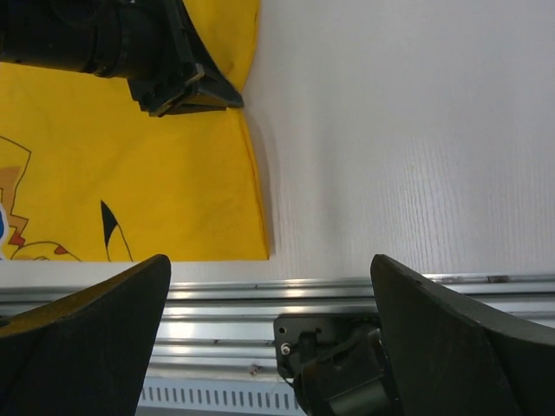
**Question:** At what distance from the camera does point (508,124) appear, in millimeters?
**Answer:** 316 millimeters

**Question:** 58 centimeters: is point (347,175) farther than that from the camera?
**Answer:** no

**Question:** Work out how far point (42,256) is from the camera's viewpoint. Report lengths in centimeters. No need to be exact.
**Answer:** 44 centimeters

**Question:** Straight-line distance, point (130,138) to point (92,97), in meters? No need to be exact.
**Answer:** 0.07 meters

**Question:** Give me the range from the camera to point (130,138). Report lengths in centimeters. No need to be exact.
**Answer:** 40 centimeters

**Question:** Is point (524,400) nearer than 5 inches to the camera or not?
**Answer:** yes

